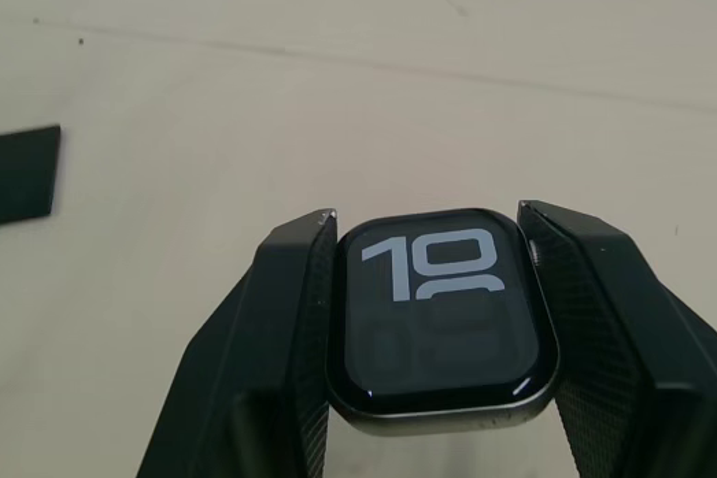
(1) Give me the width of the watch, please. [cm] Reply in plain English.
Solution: The watch is approximately 3.3 centimeters in width.
